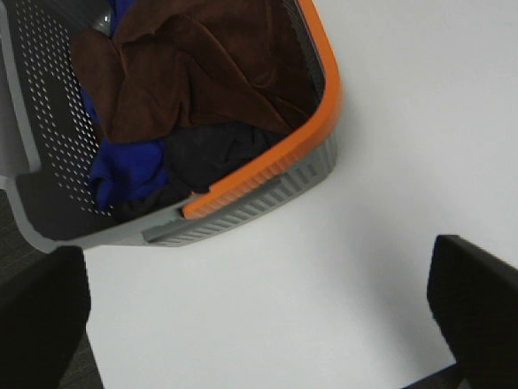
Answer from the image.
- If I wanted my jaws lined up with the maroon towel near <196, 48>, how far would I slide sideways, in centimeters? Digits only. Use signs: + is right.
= -5.7
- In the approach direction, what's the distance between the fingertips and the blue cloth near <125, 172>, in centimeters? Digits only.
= 31.5
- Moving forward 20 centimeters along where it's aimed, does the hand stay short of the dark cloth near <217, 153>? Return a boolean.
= true
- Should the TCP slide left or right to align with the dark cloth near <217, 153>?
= left
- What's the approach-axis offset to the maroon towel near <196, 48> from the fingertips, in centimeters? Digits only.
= 37.4
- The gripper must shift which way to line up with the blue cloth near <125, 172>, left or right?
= left
